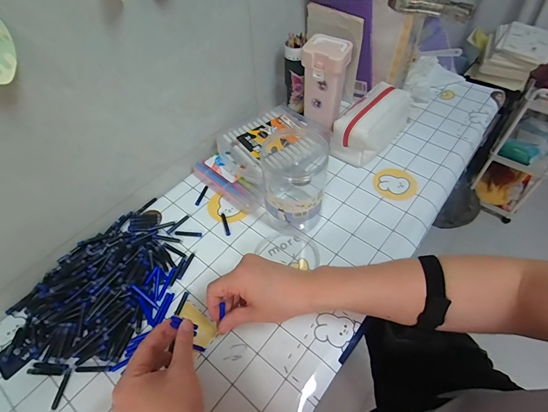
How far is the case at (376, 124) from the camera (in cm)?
66.6
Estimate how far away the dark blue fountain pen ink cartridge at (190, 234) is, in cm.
55.5
